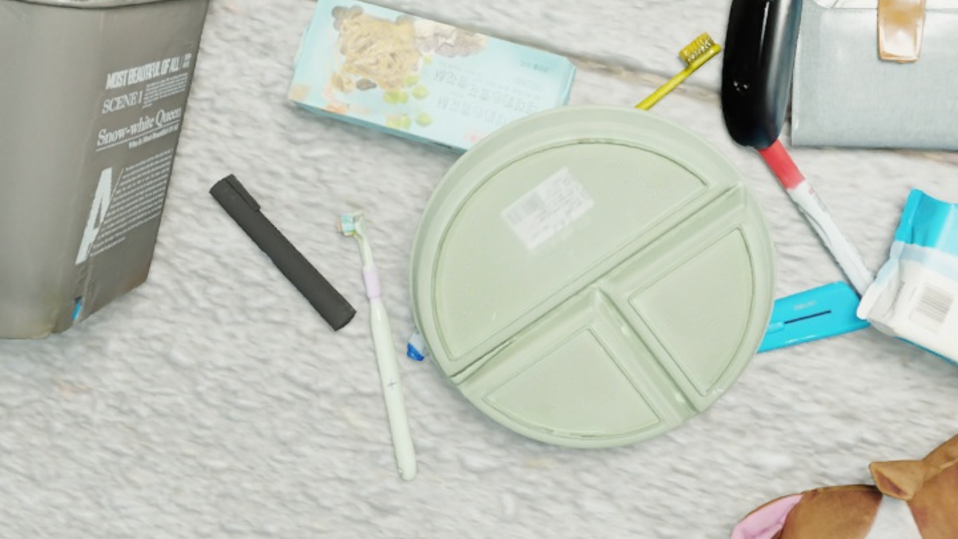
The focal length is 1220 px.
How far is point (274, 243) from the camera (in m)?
0.827
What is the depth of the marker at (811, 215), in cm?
78.6
